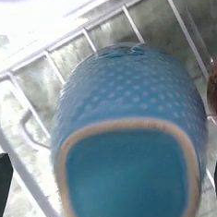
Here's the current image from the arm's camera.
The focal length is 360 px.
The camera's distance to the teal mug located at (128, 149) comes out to 12.2cm.
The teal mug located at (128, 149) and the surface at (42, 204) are 16.8cm apart.
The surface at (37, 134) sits 28.4cm from the camera.
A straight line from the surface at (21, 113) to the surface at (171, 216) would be 18.0cm long.
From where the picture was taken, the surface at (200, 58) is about 25.8cm away.
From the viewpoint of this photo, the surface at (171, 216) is 12.8cm away.
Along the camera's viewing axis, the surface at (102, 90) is 13.6cm out.
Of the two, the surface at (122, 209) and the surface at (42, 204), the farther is the surface at (42, 204).
